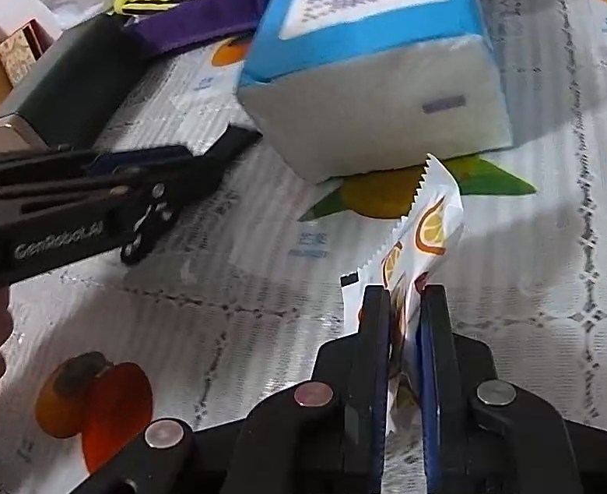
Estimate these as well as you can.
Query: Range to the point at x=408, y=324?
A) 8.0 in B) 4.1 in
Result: B) 4.1 in
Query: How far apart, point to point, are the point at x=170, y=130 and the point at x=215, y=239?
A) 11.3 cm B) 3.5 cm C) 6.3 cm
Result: A) 11.3 cm
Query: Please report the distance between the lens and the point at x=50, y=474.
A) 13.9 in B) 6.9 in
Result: B) 6.9 in
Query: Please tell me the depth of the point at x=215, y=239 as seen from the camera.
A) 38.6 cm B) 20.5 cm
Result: B) 20.5 cm
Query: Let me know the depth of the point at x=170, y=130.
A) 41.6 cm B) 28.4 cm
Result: B) 28.4 cm
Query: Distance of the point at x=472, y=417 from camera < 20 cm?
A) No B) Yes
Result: B) Yes
